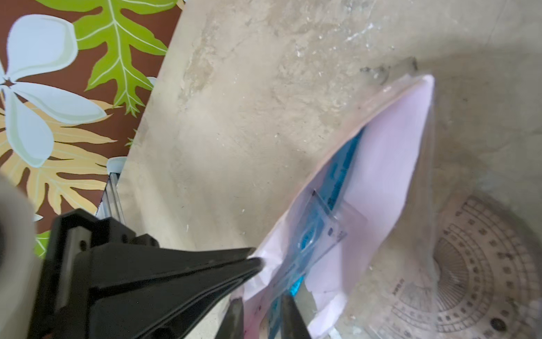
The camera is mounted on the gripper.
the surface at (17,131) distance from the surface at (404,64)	59.3 cm.
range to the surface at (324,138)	19.0 cm.
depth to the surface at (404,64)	16.2 cm.
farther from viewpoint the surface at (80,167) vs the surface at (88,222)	The surface at (80,167).
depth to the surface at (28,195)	44.9 cm.
